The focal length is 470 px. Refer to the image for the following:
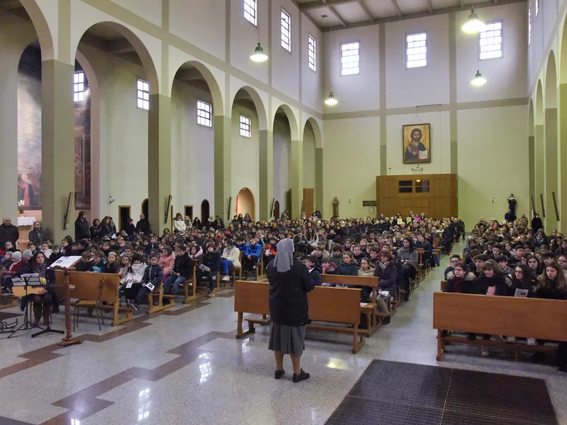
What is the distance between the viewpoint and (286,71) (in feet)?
75.6

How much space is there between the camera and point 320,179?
28551mm

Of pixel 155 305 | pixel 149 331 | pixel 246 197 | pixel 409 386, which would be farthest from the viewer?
pixel 246 197

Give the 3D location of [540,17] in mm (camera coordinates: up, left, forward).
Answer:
(7318, -9681, 17345)

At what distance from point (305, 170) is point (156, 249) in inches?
759

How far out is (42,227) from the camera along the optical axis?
1120 centimetres

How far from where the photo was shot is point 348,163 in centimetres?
2788

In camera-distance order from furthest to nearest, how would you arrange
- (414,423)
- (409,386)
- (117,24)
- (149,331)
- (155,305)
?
(117,24)
(155,305)
(149,331)
(409,386)
(414,423)

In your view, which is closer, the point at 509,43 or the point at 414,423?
the point at 414,423

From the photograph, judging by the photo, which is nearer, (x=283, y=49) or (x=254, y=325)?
(x=254, y=325)

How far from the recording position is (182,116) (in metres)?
20.7

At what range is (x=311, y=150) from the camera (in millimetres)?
29812

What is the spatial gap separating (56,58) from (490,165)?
2178cm

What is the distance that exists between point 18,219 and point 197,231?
5885mm

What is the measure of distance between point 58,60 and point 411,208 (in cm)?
1956

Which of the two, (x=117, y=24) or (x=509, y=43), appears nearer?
(x=117, y=24)

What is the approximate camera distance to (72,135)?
11439 millimetres

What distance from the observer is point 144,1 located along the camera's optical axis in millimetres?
13714

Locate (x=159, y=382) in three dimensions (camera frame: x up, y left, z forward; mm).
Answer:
(-1836, 1340, 5065)

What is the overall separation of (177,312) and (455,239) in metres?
16.0

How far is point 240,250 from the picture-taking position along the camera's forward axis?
1216 centimetres

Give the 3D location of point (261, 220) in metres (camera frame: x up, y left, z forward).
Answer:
(-0.36, 0.93, 20.09)

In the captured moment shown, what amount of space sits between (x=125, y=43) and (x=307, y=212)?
15.0m
